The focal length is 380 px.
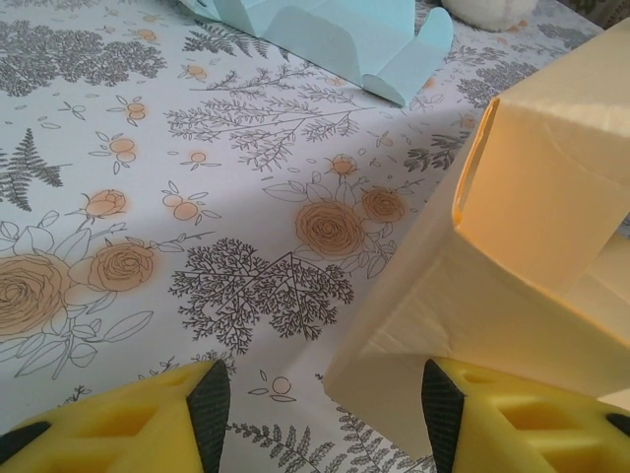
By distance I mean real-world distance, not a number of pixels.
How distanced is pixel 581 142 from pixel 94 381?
0.574ft

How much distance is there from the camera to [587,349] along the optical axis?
2.71 inches

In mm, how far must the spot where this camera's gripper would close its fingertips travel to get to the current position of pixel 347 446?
74

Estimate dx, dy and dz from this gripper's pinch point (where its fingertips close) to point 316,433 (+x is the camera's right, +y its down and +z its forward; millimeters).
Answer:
(-3, 43, 56)

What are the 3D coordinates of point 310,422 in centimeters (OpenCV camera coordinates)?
(-0.3, 7.4, 15.2)

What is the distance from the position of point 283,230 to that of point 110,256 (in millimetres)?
84

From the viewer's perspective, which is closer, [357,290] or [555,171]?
[555,171]

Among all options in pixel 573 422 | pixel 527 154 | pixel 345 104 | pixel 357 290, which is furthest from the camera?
pixel 345 104

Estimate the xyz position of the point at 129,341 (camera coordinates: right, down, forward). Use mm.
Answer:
(-77, 43, 156)

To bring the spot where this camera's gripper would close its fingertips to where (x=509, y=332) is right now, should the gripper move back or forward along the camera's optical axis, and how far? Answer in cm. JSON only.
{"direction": "back", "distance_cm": 1.9}

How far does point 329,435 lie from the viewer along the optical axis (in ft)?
0.49

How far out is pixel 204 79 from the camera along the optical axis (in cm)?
27.6

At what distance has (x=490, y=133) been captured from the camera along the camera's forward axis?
0.09 metres

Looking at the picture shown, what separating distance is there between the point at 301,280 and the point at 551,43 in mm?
502

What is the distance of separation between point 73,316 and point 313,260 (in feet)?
0.36

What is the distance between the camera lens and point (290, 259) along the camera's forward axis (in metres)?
0.20

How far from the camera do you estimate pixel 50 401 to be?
137 mm

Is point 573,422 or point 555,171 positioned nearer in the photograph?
point 573,422

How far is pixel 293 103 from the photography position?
0.923 ft

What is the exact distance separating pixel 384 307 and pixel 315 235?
0.12m

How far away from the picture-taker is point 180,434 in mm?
65

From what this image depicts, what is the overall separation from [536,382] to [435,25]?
1.347 feet

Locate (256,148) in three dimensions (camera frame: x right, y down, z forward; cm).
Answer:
(-3.9, -5.6, 24.4)

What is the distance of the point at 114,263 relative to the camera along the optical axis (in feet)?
0.57

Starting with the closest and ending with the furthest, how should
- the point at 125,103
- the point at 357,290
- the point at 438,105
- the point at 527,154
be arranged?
the point at 527,154 → the point at 357,290 → the point at 125,103 → the point at 438,105

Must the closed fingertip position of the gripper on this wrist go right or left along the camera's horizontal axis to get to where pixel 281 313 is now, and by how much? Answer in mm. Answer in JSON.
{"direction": "left", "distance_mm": 19}
